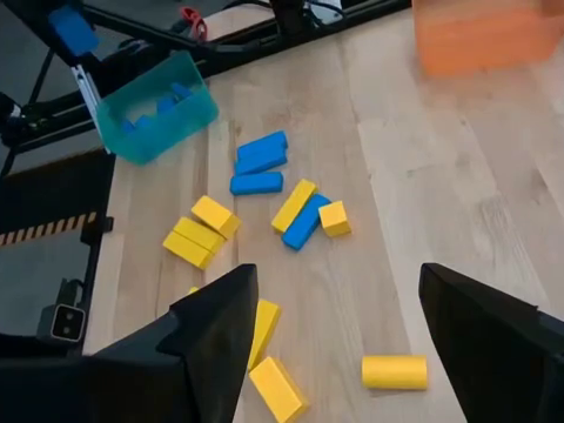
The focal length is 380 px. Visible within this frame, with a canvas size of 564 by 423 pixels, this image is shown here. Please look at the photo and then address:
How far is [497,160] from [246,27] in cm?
50.2

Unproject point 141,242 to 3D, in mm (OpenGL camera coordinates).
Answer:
(-205, -46, -570)

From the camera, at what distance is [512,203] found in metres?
0.408

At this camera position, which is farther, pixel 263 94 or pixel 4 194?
pixel 4 194

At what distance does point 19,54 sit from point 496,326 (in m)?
3.758

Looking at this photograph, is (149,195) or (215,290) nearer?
(215,290)

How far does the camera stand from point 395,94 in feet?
1.764

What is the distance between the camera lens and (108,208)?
24.82 inches

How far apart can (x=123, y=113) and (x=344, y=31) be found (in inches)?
16.34

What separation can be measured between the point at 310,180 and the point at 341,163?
0.154 ft

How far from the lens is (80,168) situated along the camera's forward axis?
2075mm

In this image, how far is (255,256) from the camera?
490mm

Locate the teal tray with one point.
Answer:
[158, 106]

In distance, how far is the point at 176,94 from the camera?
0.667 meters

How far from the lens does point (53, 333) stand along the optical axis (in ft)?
1.592

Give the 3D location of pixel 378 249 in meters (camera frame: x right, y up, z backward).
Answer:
(0.113, -0.045, -0.438)

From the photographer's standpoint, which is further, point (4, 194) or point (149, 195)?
point (4, 194)

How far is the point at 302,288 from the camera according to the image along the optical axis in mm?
449
